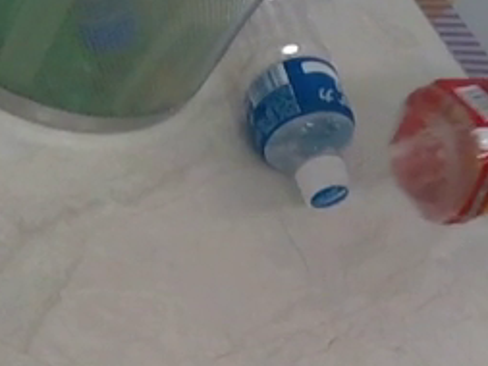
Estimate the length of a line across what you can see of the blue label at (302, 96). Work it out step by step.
Actual size ≈ 6.1 cm
Edges: (247, 116), (338, 84)
Size in pixels = √((338 - 247)² + (116 - 84)²) = 96 px
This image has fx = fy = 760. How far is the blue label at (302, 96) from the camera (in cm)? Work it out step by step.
Distance = focal length · actual size / size in pixels = 760 · 6.1 / 96 = 48.3 cm
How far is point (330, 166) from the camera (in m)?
0.466
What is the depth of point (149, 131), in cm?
47.7
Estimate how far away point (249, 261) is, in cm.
46.0
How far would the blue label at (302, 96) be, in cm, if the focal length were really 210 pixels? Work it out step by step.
Distance = focal length · actual size / size in pixels = 210 · 6.1 / 96 = 13.3 cm
